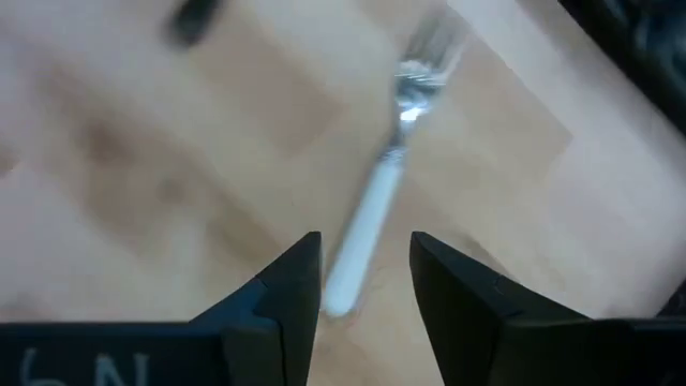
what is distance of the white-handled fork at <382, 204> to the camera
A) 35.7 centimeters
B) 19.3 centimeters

B

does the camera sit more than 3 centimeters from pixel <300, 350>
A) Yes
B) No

A

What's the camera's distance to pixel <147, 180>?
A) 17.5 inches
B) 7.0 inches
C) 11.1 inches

B

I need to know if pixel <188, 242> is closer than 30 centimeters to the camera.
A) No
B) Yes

B

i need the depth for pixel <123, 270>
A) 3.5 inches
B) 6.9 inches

B

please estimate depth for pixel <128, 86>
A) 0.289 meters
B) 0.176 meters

B

